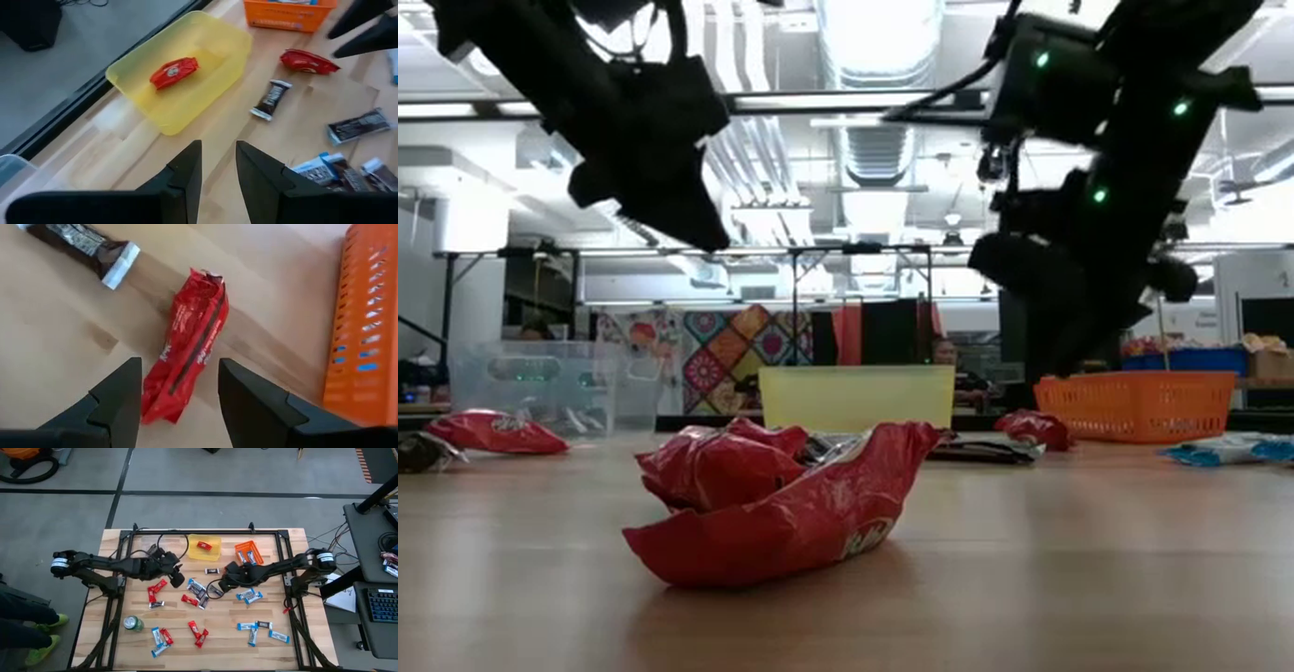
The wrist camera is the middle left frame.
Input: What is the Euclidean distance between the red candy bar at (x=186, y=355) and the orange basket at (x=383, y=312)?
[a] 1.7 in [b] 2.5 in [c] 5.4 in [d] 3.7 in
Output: d
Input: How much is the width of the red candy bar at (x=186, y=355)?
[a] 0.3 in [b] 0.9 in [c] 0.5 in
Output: b
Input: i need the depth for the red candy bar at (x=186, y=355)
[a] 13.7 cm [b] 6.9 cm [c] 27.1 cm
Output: a
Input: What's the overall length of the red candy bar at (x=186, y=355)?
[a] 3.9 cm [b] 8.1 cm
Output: b
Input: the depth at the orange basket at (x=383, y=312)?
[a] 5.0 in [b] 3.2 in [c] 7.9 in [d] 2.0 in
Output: a
